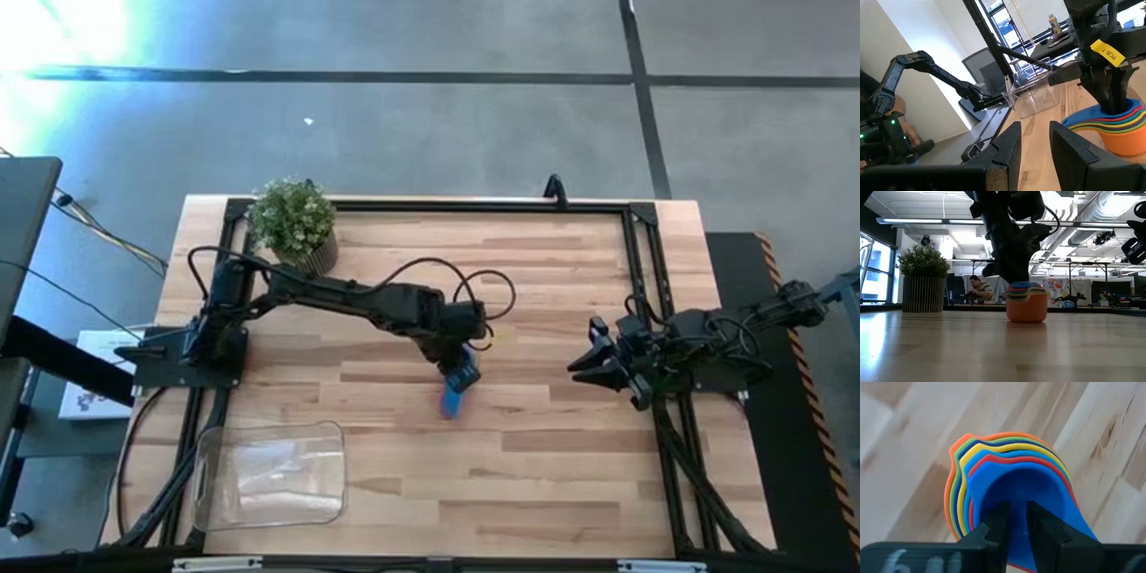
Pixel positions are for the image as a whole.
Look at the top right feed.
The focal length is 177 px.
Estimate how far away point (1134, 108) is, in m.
0.260
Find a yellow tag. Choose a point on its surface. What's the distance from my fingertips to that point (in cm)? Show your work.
Where the fingertips would meet: pixel (1037, 128), depth ≈ 10.9 cm
Yellow tag: pixel (1106, 52), depth ≈ 23.8 cm
Ahead = object depth − fingertip depth = 23.8 − 10.9 = 12.9 cm
Right of the fingertips ≈ 10.5 cm
Down from the fingertips ≈ -8.0 cm
Straight-line distance = √(ahead² + right² + down²) = √(12.9² + 10.5² + (-8.0)²) = 18.5 cm
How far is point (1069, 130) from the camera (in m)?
0.091
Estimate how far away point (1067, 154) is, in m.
0.077
